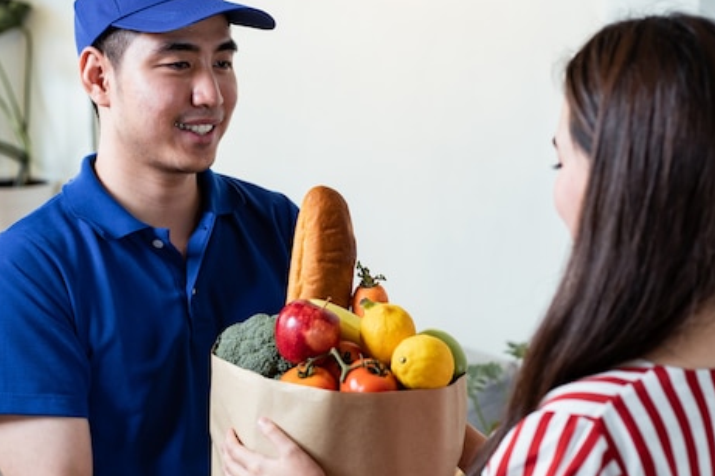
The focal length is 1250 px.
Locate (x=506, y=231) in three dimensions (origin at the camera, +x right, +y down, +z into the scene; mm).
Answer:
(434, -18, 3634)

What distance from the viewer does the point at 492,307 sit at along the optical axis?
3.72m

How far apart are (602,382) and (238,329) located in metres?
0.52

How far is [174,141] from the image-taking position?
1717mm

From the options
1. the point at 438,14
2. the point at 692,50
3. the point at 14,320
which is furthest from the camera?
the point at 438,14

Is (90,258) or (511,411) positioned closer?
(511,411)

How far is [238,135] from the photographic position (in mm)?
4274

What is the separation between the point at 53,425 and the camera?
153cm

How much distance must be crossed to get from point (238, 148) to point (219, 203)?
2480 mm

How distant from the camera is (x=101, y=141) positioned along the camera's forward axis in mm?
1826

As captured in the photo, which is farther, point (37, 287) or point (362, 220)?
point (362, 220)

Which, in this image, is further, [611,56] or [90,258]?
[90,258]

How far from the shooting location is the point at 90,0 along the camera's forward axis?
69.4 inches

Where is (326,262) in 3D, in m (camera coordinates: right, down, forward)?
(-0.04, 0.03, 1.53)

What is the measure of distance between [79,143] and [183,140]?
320 centimetres

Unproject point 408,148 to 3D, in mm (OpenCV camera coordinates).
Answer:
(157, -275, 3823)

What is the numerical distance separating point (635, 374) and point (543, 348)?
3.7 inches

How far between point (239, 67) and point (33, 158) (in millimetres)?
1189

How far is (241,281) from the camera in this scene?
5.93ft

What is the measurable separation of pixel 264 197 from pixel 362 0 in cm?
205

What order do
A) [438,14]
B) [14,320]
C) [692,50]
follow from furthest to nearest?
1. [438,14]
2. [14,320]
3. [692,50]

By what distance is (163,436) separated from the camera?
5.45 feet

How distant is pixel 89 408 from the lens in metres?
1.63
